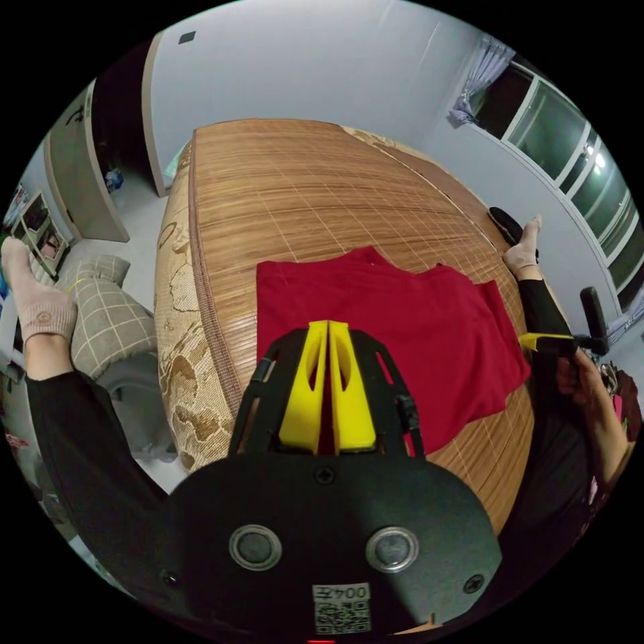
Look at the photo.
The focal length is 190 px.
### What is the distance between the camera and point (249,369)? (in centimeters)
22.2 centimeters

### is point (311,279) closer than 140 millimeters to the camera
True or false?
false

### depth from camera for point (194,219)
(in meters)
0.307 meters

